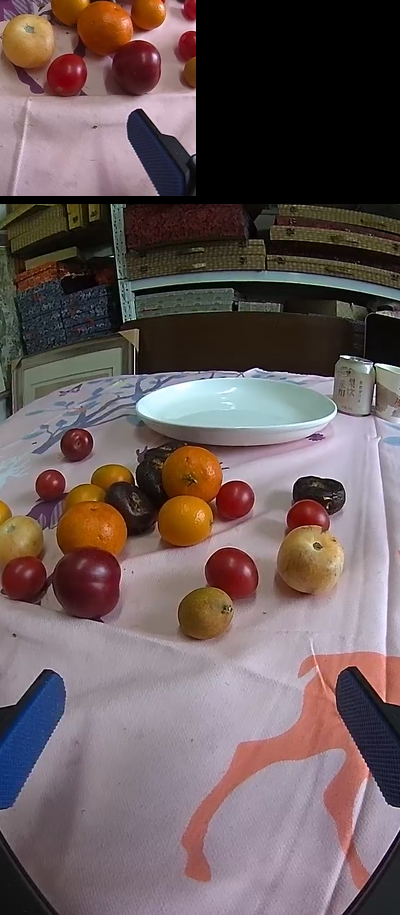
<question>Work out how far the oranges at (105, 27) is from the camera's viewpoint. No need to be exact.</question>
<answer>0.17 m.</answer>
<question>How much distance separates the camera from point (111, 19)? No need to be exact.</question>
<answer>0.17 m.</answer>
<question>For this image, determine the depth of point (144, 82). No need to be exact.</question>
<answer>0.17 m.</answer>
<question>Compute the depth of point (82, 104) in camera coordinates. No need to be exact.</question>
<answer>0.17 m.</answer>
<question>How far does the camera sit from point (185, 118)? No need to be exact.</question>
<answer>0.19 m.</answer>
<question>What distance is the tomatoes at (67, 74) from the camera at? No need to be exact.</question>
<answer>0.16 m.</answer>
